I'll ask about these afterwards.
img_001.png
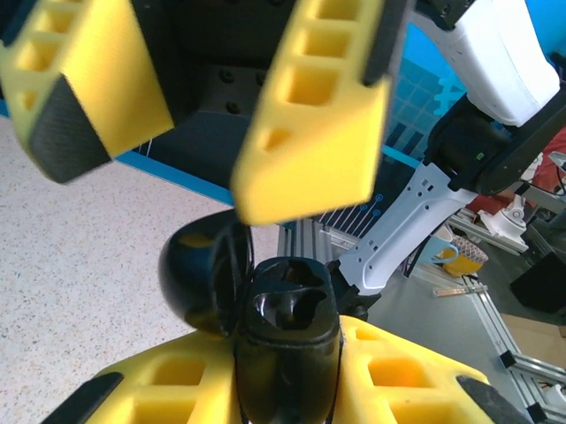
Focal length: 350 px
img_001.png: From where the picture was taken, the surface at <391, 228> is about 17.2 in away.
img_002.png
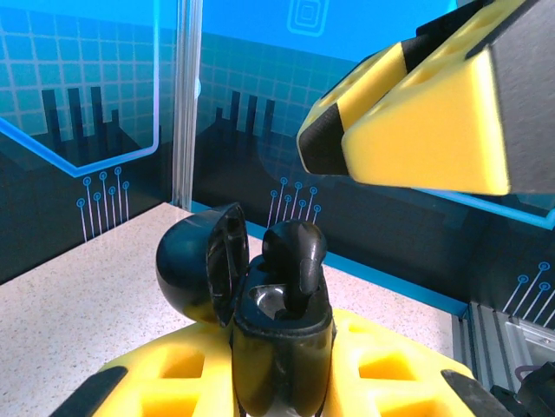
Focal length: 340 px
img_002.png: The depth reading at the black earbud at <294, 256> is 3.5 in.
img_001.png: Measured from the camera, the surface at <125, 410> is 2.1 in away.
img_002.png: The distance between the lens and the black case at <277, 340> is 2.7 in.
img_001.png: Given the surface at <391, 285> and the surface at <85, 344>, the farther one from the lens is the surface at <391, 285>.
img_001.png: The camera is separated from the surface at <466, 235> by 48.8 in.
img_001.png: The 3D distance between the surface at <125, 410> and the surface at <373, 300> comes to 18.8 in.
